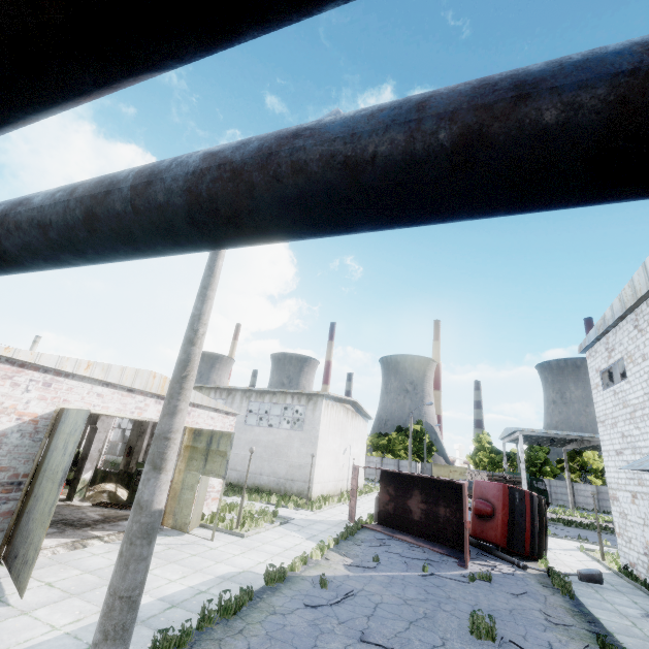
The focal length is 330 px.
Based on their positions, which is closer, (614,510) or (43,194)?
(43,194)

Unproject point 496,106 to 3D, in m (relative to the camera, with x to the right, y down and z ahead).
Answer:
(0.66, -0.83, 1.26)

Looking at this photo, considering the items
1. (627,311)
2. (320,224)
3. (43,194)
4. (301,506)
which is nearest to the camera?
(320,224)

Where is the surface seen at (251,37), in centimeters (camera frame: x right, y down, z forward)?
(-24, -93, 106)

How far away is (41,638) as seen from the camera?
5904mm

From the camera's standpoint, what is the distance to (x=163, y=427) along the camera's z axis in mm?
5325

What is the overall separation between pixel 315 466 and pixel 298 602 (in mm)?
17063

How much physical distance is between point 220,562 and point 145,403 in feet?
20.3

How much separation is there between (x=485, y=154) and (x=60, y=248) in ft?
8.84

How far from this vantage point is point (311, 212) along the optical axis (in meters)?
1.64

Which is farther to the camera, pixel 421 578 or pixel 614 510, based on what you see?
pixel 614 510

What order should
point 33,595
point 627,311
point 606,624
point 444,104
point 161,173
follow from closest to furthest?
1. point 444,104
2. point 161,173
3. point 33,595
4. point 606,624
5. point 627,311

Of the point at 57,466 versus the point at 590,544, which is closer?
the point at 57,466

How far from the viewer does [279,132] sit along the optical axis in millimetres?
1678

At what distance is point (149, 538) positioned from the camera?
4.83m

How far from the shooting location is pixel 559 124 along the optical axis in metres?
1.20

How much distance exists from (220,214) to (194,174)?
249mm

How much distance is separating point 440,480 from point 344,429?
51.2 ft

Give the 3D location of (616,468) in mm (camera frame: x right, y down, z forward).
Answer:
(14340, 7094, 16332)

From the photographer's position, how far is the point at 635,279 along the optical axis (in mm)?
13813

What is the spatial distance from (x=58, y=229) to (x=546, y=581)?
1818 centimetres

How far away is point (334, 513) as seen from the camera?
70.6 ft

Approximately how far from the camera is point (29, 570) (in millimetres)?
7076
